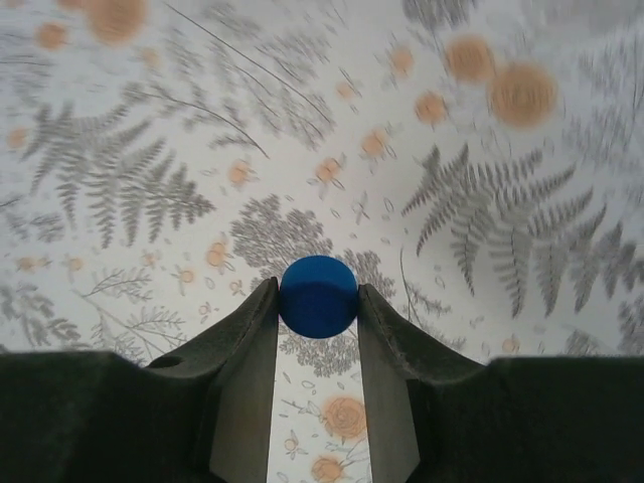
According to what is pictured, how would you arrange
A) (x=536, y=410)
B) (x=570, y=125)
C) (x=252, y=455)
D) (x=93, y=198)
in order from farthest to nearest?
(x=93, y=198) > (x=570, y=125) > (x=252, y=455) > (x=536, y=410)

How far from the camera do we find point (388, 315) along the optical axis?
4.26 inches

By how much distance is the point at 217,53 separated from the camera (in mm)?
279

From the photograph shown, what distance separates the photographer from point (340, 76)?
266mm

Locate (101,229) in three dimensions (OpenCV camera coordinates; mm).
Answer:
(-165, -7, 291)

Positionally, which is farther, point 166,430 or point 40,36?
point 40,36

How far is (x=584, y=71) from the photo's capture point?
24.5 centimetres

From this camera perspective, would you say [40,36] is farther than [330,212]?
Yes

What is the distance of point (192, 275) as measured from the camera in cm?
28.1

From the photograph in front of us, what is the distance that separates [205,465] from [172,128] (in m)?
0.26

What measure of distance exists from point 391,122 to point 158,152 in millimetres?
167

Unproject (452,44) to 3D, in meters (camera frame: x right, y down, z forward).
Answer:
(0.084, -0.127, 0.257)

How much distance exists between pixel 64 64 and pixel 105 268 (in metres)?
0.16

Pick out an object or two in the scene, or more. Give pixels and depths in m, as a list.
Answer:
- blue cap (318,292): 0.139 m

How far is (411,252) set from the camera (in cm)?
26.0

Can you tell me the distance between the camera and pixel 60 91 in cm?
29.6

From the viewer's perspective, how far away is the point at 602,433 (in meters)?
0.03

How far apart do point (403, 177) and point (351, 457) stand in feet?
0.62
